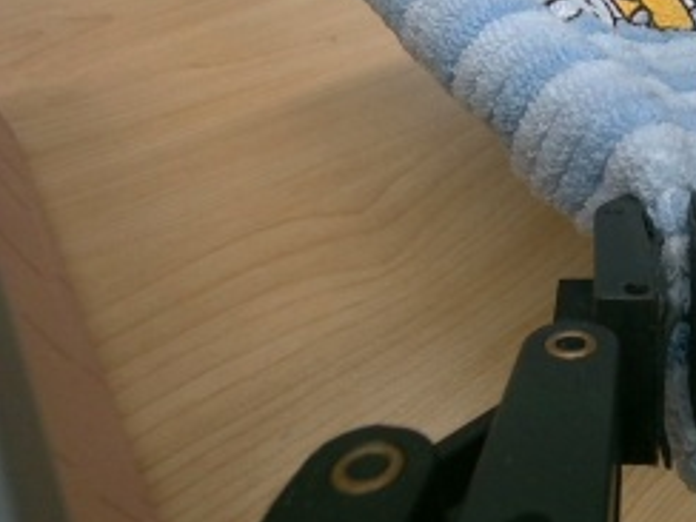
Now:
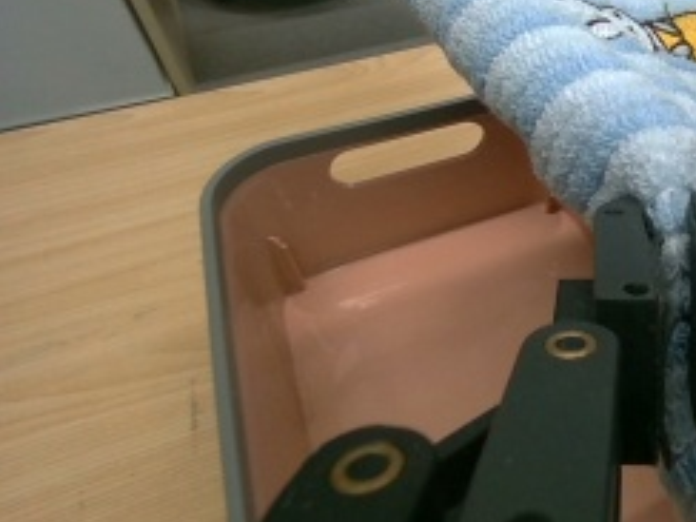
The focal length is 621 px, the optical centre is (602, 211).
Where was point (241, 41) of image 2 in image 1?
out of view
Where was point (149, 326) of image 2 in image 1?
out of view
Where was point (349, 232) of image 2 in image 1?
out of view
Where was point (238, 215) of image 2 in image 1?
out of view
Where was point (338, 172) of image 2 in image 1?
out of view
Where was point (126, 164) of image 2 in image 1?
out of view
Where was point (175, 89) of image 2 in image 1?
out of view
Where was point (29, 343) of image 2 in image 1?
out of view
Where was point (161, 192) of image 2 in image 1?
out of view
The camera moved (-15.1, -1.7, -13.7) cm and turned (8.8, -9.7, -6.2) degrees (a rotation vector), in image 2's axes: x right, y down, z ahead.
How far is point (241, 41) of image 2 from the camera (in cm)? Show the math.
In image 1: out of view, so can't triangulate
Depth by eye: about 157.9 cm
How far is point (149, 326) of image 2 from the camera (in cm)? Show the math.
In image 1: out of view, so can't triangulate
Depth by eye: about 32.3 cm
